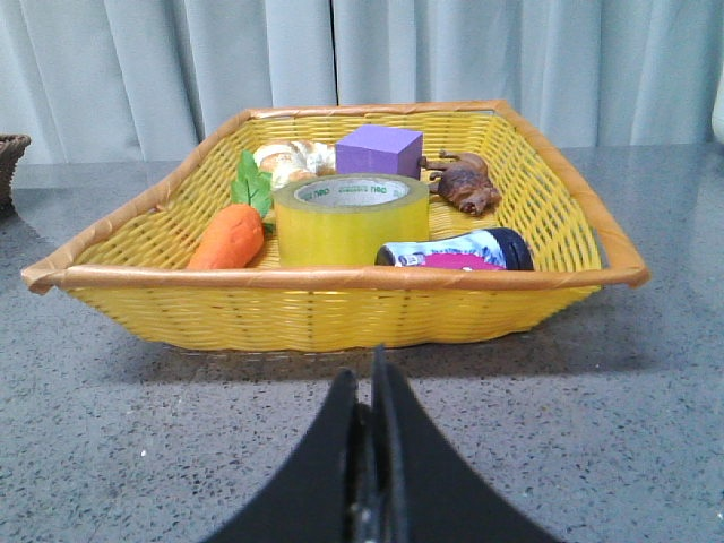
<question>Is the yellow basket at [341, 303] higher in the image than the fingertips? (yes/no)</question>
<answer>yes</answer>
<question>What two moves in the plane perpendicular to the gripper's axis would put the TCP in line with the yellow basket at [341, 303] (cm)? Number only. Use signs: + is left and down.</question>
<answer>(1.2, 4.1)</answer>
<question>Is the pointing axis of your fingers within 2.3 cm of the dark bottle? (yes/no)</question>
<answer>no</answer>
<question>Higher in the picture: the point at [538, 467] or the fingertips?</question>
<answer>the fingertips</answer>
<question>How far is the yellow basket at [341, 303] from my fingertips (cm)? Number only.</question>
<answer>14.7</answer>
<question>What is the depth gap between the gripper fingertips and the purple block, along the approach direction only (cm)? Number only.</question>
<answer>36.9</answer>
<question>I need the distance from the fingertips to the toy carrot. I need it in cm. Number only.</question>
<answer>28.9</answer>
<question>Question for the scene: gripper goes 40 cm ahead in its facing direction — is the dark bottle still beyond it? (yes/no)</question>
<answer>no</answer>
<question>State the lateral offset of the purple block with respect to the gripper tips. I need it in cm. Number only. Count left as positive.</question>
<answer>-1.2</answer>
